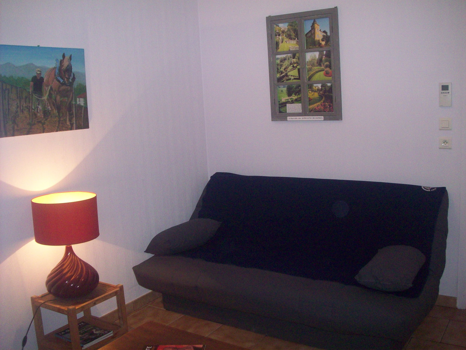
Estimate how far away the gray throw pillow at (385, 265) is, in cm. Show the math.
Edge pixels: (355, 278), (425, 257)
Actual size ≈ 42.6 cm
Size in pixels = √((425 - 355)² + (278 - 257)²) = 73 px
Focal length ≈ 500 px
Depth = focal length · actual size / size in pixels = 500 · 42.6 / 73 = 291.8 cm
